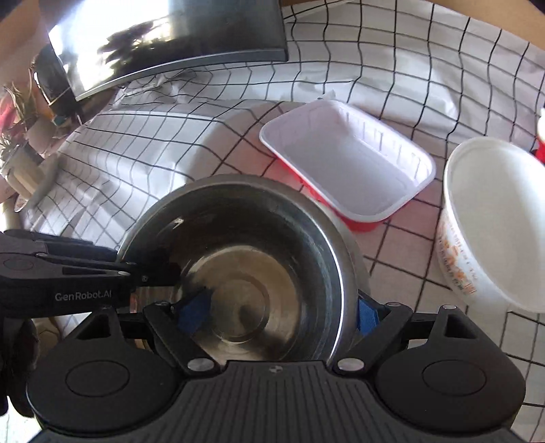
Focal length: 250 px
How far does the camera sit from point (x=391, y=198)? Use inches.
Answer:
9.5 in
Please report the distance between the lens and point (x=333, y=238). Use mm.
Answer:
117 mm
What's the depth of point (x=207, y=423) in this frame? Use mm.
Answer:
37 mm
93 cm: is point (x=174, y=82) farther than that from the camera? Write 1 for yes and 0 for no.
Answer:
0
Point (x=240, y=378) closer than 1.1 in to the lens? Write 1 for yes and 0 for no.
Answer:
0
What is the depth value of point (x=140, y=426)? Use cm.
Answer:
3.3 cm
